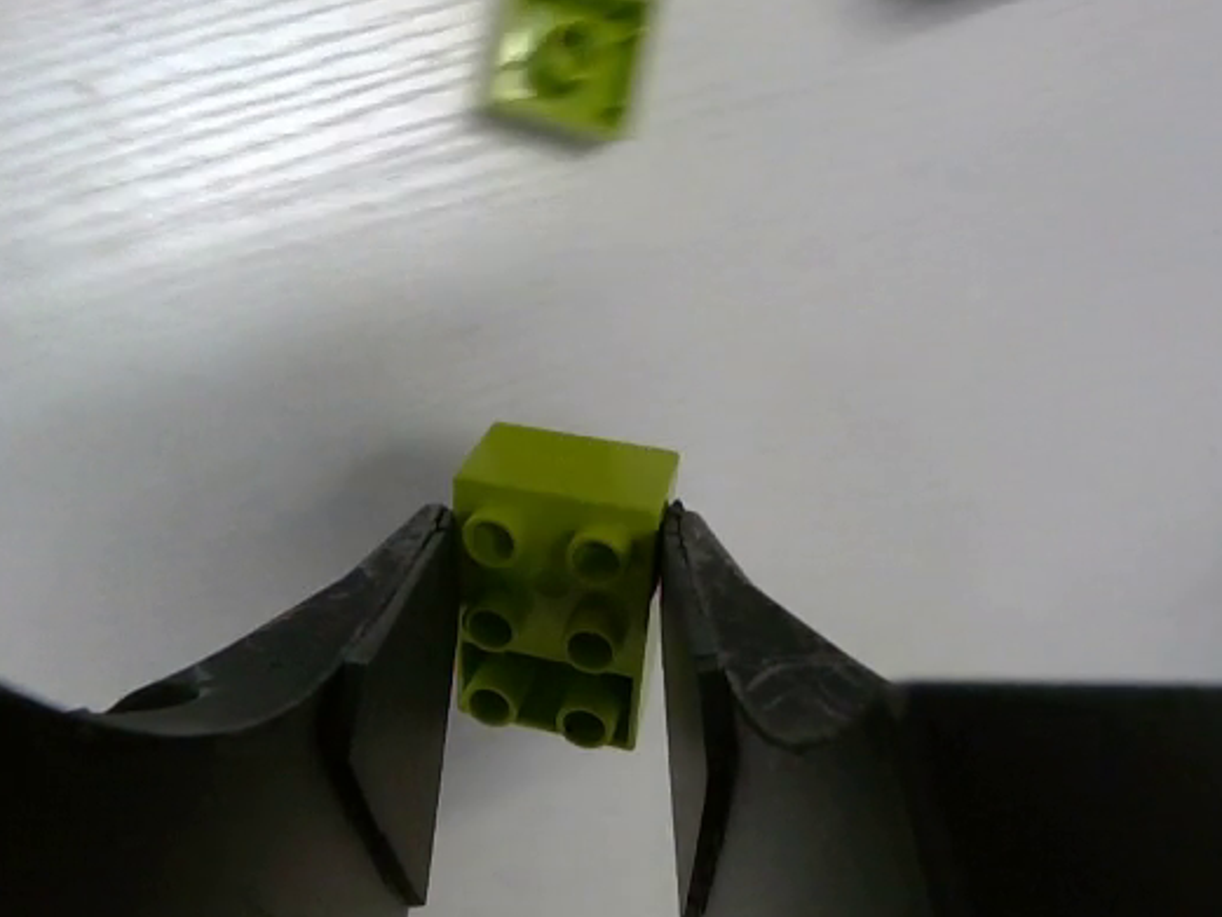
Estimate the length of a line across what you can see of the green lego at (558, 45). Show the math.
Actual size: about 3.1 cm
Edge pixels: (499, 31), (638, 65)
Apparent size = sqrt((638 - 499)^2 + (65 - 31)^2) = 143 px
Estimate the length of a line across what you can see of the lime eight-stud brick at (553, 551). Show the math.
Actual size: about 4.7 cm
Edge pixels: (527, 726), (571, 436)
Apparent size = sqrt((571 - 527)^2 + (726 - 436)^2) = 293 px
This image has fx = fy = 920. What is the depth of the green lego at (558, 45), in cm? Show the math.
Depth = focal length * actual size / apparent size = 920 * 3.1 / 143 = 19.9 cm
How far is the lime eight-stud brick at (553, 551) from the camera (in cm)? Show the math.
Depth = focal length * actual size / apparent size = 920 * 4.7 / 293 = 14.8 cm
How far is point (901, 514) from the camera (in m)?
0.27
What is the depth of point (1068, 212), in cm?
27.3
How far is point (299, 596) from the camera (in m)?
0.22
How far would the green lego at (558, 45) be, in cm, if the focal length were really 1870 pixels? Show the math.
Depth = focal length * actual size / apparent size = 1870 * 3.1 / 143 = 40.5 cm
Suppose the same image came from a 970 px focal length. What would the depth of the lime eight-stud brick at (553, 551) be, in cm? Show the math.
Depth = focal length * actual size / apparent size = 970 * 4.7 / 293 = 15.6 cm
